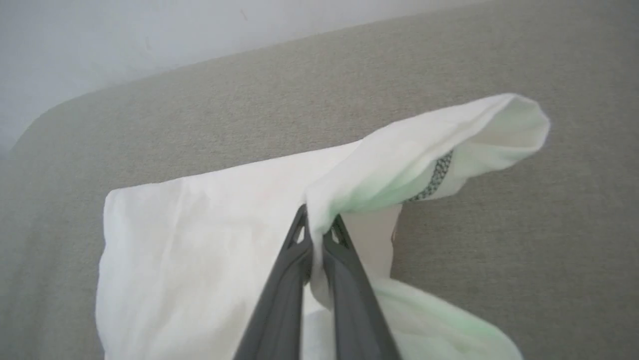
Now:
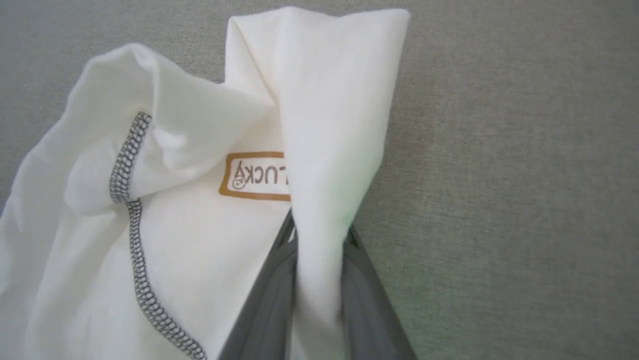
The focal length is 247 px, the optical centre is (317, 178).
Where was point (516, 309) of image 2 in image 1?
[428, 268]
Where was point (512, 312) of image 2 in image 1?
[425, 271]
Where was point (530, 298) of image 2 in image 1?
[436, 259]
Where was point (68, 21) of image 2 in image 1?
[112, 124]
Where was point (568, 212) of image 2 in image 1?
[455, 198]
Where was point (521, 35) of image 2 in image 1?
[416, 90]
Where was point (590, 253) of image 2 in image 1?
[474, 222]
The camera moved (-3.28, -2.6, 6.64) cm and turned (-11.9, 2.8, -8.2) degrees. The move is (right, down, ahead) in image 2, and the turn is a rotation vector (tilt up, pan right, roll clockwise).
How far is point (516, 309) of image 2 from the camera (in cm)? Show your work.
In image 1: (428, 268)
Lens distortion: too large to triangulate
Depth by eye ≈ 10.9 cm
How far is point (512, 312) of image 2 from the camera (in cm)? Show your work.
In image 1: (425, 271)
Lens distortion: too large to triangulate
Depth by eye ≈ 10.9 cm
